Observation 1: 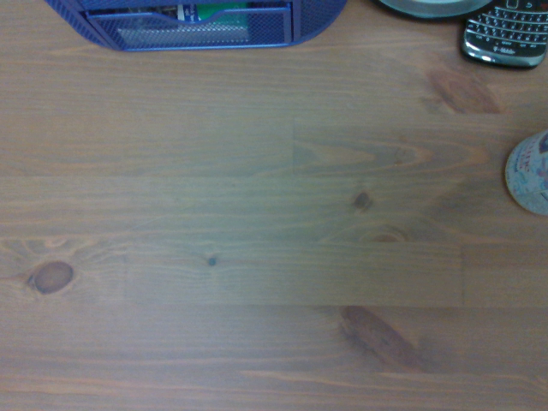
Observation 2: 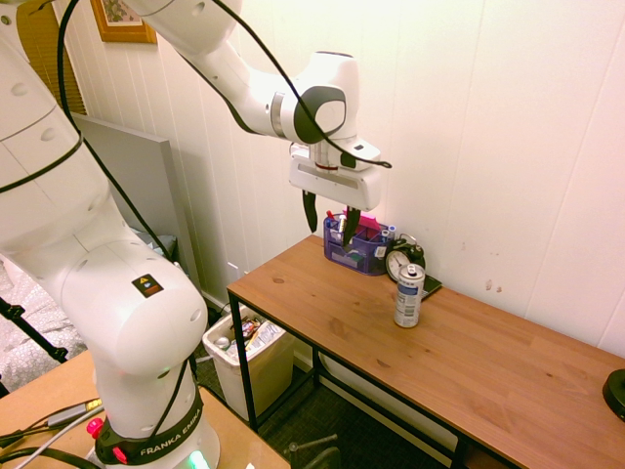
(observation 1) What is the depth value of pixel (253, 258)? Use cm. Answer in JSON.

{"answer_cm": 38}

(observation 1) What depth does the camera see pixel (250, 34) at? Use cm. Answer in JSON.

{"answer_cm": 38}

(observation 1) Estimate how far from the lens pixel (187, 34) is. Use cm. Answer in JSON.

{"answer_cm": 37}

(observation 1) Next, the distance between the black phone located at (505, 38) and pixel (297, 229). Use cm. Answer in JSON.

{"answer_cm": 20}

